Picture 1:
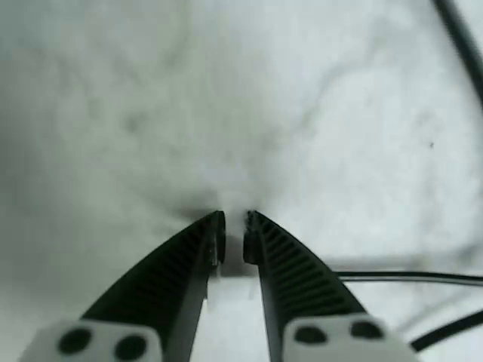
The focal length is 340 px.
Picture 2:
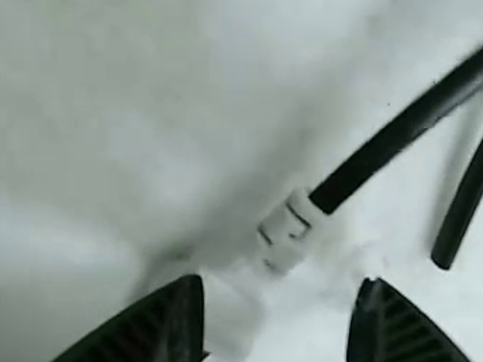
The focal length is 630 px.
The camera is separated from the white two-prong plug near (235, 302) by 13 cm.
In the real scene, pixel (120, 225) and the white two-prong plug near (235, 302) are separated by 3 cm, point to point.
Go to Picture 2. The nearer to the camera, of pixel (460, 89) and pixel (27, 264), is pixel (460, 89).
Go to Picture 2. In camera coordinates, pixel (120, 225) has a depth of 12 cm.
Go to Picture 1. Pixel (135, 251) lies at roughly 13 cm from the camera.
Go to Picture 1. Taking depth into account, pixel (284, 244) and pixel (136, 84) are 7 cm apart.
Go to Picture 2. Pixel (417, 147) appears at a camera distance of 12 cm.
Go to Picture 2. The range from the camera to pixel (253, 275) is 13 cm.
